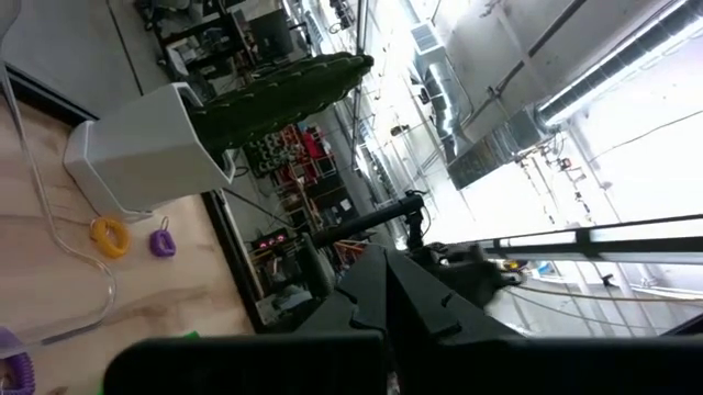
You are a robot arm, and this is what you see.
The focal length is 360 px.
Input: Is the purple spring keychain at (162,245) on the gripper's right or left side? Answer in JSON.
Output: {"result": "left"}
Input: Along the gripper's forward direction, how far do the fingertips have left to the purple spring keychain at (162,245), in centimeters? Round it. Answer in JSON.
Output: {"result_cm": 24}
